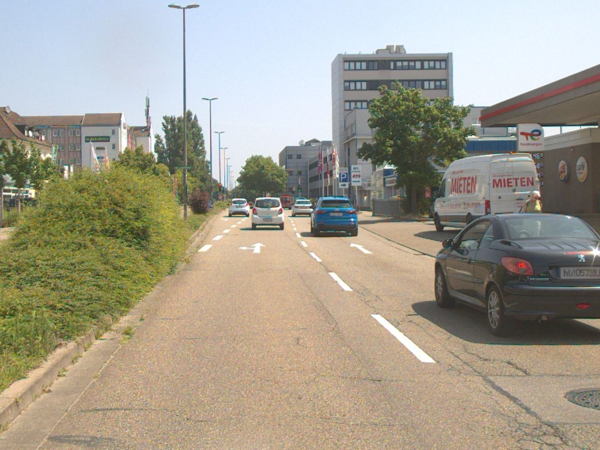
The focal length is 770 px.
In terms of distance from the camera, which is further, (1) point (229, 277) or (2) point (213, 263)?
(2) point (213, 263)

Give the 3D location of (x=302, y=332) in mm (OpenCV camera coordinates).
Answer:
(21, 1181, 8968)

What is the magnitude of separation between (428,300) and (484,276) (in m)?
2.48

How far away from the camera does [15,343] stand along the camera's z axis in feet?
21.9

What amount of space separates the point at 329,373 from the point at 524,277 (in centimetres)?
258

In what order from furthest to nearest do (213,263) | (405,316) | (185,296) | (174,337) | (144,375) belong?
(213,263) > (185,296) > (405,316) > (174,337) > (144,375)

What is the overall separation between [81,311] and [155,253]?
4.75m

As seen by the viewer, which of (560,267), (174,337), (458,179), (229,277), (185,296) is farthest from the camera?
(458,179)

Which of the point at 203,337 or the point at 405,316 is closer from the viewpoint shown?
the point at 203,337

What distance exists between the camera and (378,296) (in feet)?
40.6

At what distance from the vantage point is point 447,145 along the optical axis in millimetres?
47026

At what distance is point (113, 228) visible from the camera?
11593 mm

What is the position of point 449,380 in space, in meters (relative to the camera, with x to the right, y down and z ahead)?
(1.26, 1.26, 6.66)

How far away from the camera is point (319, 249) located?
23427 mm

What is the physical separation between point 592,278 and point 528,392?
164 cm

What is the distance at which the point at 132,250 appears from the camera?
10.8m

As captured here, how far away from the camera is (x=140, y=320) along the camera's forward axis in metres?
9.54

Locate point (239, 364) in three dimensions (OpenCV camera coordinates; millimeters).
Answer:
(-558, 1225, 7147)

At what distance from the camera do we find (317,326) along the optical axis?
31.2 feet

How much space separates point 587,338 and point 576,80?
78.2ft

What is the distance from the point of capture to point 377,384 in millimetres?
6535

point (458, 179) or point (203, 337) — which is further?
point (458, 179)

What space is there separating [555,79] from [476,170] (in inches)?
290
